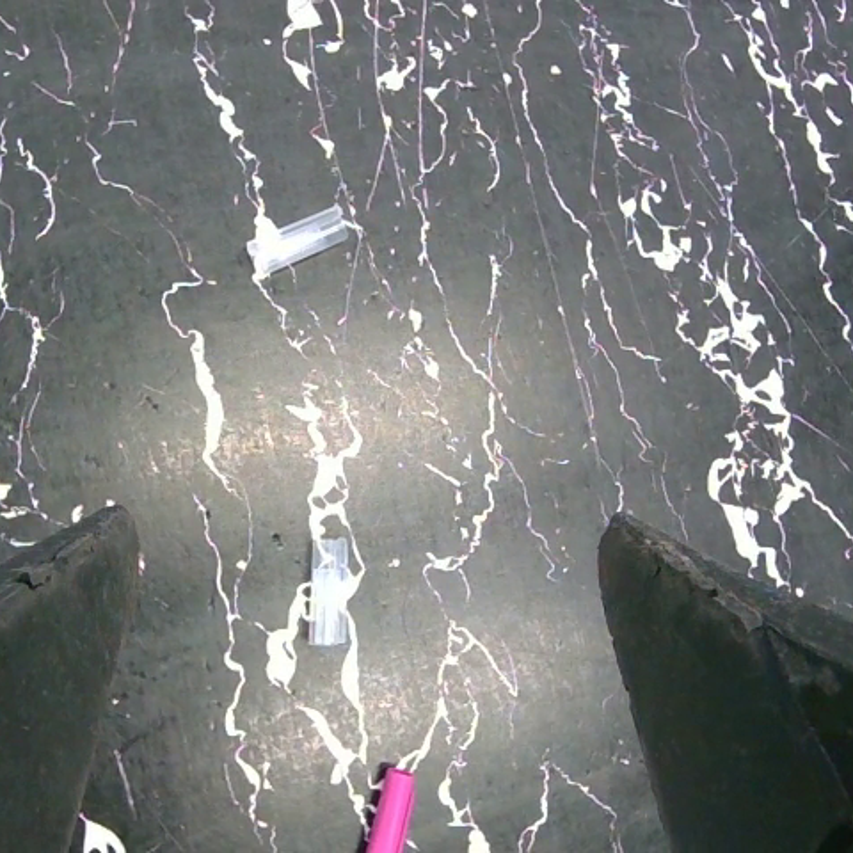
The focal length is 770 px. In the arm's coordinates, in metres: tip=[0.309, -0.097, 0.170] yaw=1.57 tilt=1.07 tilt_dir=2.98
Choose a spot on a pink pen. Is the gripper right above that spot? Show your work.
Pink pen: at (395, 804)
Where the gripper would land: (259, 546)
Offset right in the picture ≈ 0.052 m
Offset up in the picture ≈ -0.096 m
Picture right, in the arm's axes = (cos(yaw), sin(yaw)) = (cos(1.57), sin(1.57)) = (0.001, 1.000)
Picture up, in the arm's axes = (-sin(yaw), cos(yaw)) = (-1.000, 0.001)
Move = offset right × picture right + offset up × picture up = 0.052 × (0.001, 1.000) + (-0.096) × (-1.000, 0.001) = (0.096, 0.052) m
Target = tip + move = (0.309, -0.097) + (0.096, 0.052) = (0.405, -0.045) m
Length of the move = √(0.096² + 0.052²) = 0.109 m
Lined up (within 0.02 m)? 0.109 ≥ 0.02, so no
